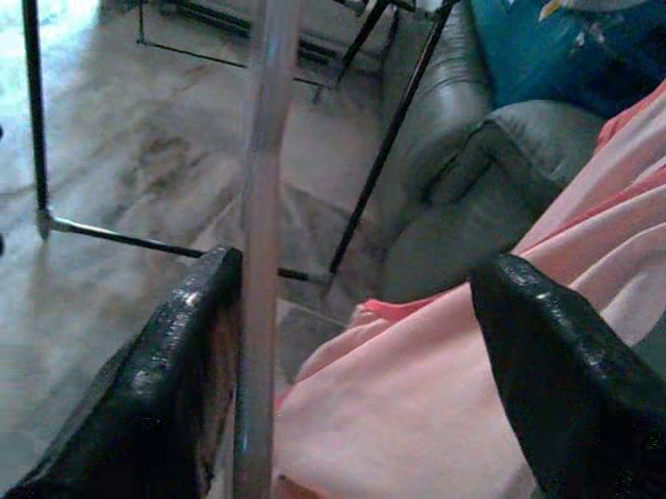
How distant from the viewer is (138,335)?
0.066m

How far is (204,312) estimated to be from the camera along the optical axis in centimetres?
7.0

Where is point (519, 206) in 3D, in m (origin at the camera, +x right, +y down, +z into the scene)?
(0.253, -0.055, 0.570)

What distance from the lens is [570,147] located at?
513 mm

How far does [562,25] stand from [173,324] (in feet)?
2.333

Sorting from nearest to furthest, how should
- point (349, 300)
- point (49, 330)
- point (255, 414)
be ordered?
point (255, 414) → point (49, 330) → point (349, 300)

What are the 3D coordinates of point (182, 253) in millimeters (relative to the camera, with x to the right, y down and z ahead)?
(-292, 12, 821)

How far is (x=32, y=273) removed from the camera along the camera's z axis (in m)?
0.746

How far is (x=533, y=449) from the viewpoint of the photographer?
7.7cm

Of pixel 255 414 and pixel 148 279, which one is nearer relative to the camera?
pixel 255 414

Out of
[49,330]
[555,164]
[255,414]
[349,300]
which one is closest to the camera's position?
[255,414]

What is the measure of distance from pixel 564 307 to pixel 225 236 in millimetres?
867

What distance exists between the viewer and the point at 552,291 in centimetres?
7.5

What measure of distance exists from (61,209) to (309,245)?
0.498 metres

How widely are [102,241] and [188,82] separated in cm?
48.5

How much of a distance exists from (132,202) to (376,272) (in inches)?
21.22

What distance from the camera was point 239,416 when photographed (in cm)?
7.8

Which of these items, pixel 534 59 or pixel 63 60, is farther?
pixel 63 60

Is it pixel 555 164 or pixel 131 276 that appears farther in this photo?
pixel 131 276

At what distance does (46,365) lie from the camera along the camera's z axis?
684 millimetres

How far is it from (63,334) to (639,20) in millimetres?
947

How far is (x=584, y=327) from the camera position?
6.6 cm

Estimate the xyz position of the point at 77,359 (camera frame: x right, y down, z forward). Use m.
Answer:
(-0.425, 0.187, 0.703)
